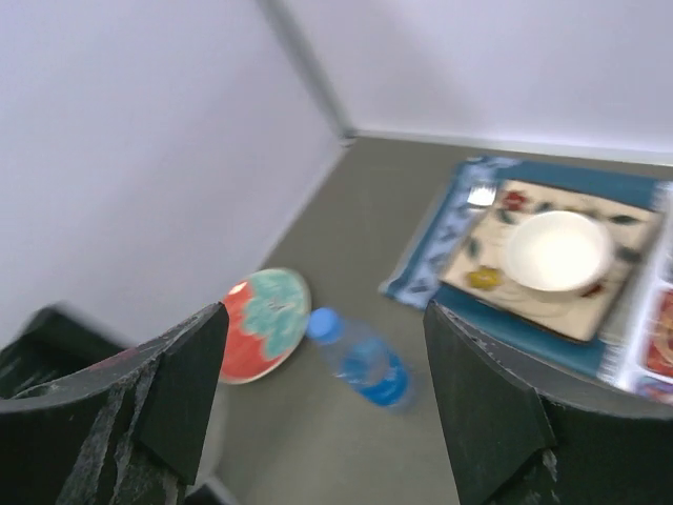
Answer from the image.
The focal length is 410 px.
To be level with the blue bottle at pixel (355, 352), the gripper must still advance 121 mm.
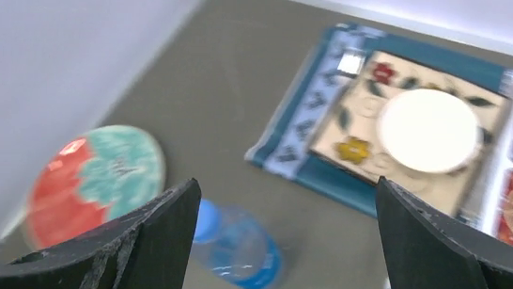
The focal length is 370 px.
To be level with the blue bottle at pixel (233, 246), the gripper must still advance 54 mm.
